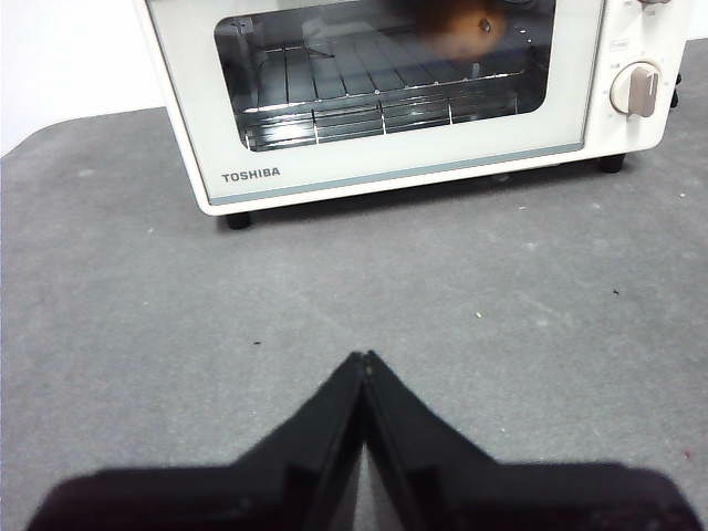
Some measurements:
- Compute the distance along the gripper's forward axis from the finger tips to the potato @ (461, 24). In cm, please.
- 26.4 centimetres.
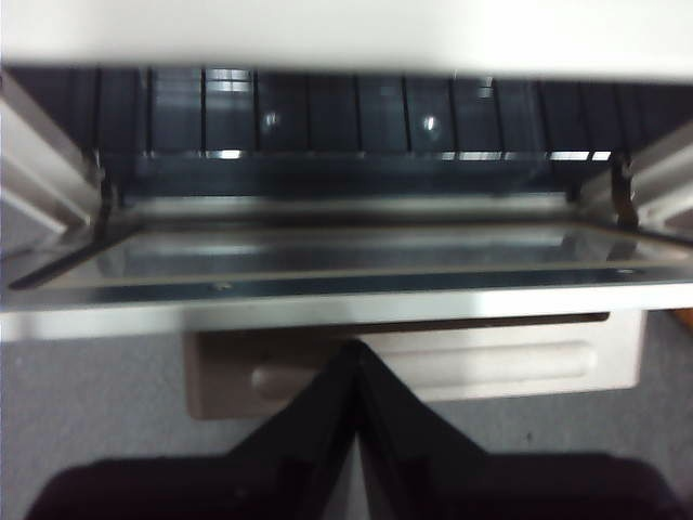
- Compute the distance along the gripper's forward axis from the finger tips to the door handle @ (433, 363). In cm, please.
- 6.0 centimetres.
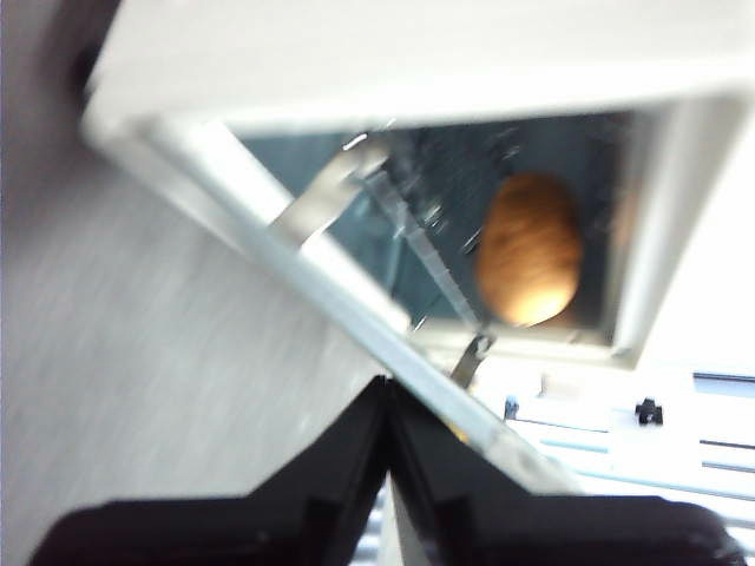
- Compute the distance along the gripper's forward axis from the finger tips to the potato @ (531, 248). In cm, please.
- 17.4 centimetres.
